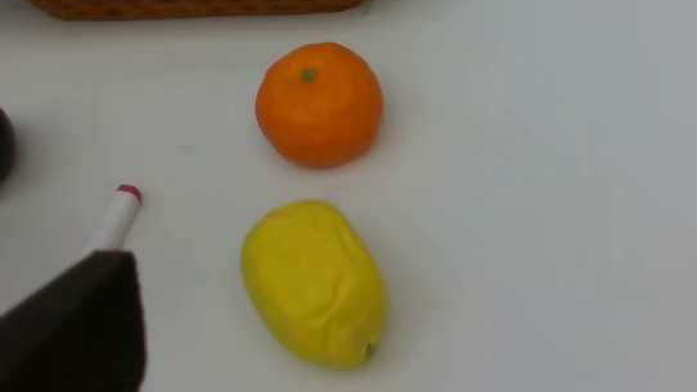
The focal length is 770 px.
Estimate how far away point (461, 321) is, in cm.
38.3
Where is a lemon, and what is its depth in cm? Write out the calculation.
Position in the image: (315, 285)
Opposite edges: (271, 211), (362, 362)
Size in pixels = √((362 - 271)² + (362 - 211)²) = 176 px
True size ≈ 8.2 cm
Depth = focal length × true size / size in pixels = 770 × 8.2 / 176 = 35.9 cm
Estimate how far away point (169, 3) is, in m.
0.53
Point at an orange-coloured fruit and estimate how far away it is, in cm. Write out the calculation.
Position in the image: (318, 109)
Opposite edges: (264, 134), (375, 78)
Size in pixels = √((375 - 264)² + (134 - 78)²) = 124 px
True size ≈ 7.0 cm
Depth = focal length × true size / size in pixels = 770 × 7.0 / 124 = 43.5 cm
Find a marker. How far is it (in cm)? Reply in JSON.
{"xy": [109, 237], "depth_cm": 42.3}
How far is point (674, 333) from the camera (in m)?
0.37
